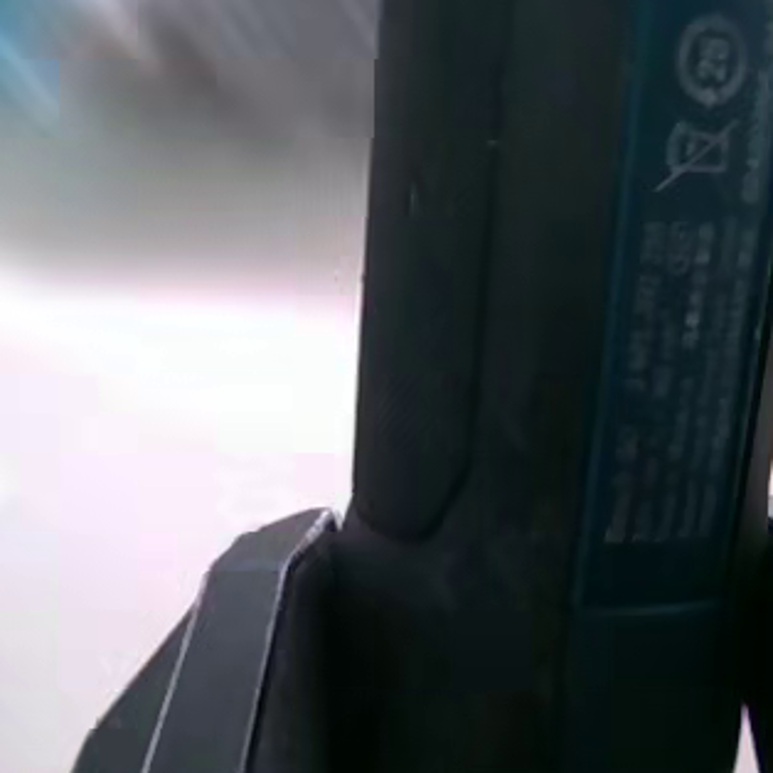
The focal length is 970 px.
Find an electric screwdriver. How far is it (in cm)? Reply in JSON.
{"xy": [604, 72], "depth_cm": 6.0}
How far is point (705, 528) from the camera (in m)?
0.070
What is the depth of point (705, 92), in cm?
6.1
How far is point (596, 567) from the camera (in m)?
0.069
